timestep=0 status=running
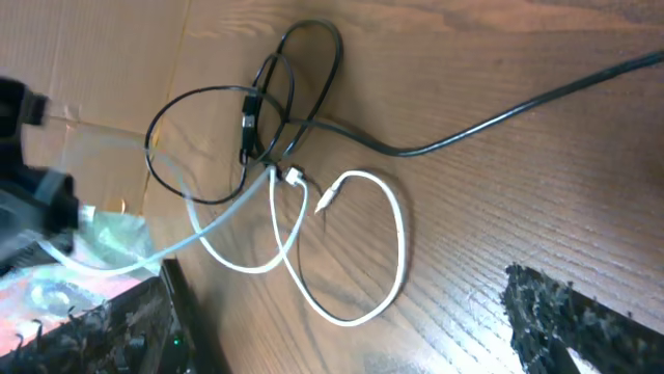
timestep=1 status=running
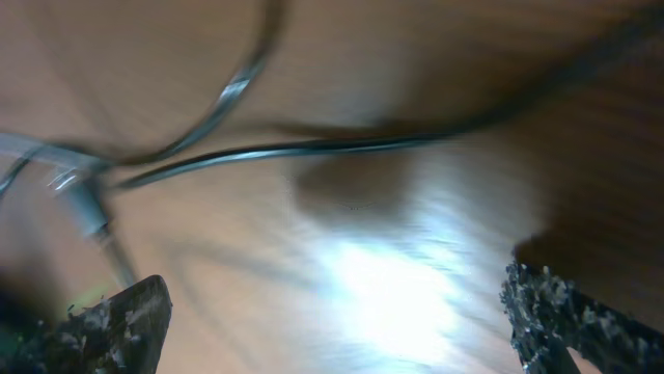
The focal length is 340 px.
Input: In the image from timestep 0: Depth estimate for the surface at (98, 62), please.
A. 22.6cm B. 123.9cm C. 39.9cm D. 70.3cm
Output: D.
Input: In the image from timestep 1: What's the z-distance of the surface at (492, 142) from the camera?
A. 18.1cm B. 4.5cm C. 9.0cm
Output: C.
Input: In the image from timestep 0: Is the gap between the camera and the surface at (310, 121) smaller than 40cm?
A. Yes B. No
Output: A.
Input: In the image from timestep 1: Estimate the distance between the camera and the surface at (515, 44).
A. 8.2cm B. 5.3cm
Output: A.
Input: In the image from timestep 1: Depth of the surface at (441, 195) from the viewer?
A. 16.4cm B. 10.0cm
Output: B.
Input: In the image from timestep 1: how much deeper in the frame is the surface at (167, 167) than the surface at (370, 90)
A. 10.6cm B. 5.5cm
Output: B.
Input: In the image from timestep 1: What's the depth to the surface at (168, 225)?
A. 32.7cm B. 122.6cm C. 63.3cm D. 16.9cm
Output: D.
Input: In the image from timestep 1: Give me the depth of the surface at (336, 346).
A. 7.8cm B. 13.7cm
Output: B.
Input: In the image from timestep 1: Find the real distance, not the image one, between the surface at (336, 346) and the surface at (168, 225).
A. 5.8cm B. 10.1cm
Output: B.
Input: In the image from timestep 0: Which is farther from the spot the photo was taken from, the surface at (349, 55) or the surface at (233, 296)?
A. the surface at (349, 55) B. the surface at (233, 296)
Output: B.
